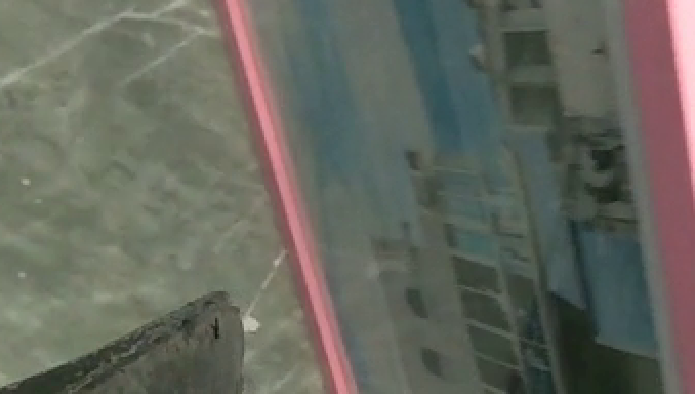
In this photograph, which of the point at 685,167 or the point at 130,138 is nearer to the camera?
the point at 685,167

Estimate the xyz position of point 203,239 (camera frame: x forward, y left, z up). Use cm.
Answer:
(52.3, 7.6, -2.4)

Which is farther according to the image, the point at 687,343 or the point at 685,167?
the point at 687,343

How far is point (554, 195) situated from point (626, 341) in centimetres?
6.0

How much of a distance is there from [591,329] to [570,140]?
0.08 metres

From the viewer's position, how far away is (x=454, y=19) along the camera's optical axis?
0.34m

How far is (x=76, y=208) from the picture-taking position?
18.67 inches

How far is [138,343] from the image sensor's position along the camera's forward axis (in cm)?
12.5

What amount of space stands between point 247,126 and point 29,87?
12.4 centimetres

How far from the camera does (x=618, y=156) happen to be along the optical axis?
28.2 cm

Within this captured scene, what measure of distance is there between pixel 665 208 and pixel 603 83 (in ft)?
0.15

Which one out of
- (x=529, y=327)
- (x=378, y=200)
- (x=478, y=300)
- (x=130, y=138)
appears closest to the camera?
(x=529, y=327)

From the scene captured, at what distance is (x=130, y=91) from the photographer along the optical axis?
1.612 ft

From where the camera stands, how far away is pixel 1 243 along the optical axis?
1.487 ft

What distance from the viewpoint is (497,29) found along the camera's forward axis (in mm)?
320

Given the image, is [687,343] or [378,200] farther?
[378,200]

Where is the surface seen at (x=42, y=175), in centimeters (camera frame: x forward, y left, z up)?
(46.3, 14.1, 1.0)

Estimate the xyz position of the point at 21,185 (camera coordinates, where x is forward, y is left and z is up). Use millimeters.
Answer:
(457, 148, 5)

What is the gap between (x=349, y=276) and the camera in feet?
1.68

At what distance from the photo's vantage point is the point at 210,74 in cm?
52.5

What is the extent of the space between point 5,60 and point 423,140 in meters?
0.20

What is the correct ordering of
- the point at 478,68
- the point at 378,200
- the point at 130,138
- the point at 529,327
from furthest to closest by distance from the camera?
the point at 130,138
the point at 378,200
the point at 529,327
the point at 478,68

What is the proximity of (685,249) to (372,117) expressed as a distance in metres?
0.19
